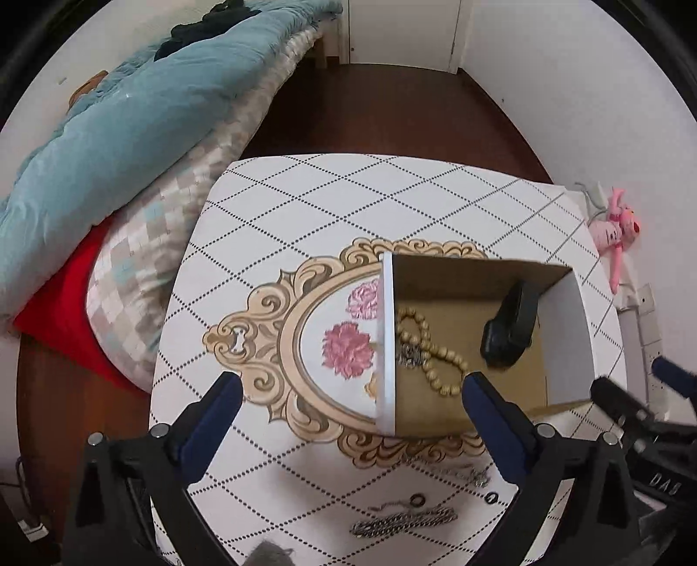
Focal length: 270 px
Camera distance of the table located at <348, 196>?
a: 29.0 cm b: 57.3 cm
a
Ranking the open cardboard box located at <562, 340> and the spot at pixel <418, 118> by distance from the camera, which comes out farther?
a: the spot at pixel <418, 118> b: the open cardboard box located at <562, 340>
a
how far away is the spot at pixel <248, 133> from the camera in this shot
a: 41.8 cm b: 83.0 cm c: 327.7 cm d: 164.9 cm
a
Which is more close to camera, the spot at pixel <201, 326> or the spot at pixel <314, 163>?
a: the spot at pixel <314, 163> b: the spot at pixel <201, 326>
b
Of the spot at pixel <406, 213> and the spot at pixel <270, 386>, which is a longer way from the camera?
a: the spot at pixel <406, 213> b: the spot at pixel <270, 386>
a
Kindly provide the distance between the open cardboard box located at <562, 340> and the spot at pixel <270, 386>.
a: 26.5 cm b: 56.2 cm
a
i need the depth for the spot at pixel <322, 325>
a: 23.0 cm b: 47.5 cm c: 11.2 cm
a
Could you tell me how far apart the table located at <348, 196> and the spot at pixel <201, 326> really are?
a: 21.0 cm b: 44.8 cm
a
